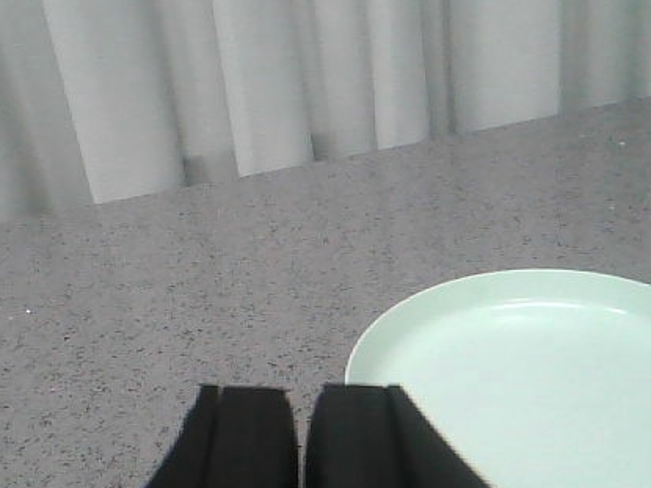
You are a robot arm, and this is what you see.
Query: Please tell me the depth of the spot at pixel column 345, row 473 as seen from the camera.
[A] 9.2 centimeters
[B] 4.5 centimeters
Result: [A] 9.2 centimeters
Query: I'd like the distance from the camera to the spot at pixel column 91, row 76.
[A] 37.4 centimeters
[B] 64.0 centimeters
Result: [B] 64.0 centimeters
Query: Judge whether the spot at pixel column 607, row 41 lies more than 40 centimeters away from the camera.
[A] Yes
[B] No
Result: [A] Yes
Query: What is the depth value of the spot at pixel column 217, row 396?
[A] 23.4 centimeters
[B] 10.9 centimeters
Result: [B] 10.9 centimeters
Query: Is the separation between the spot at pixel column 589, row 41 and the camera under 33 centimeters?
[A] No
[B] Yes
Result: [A] No
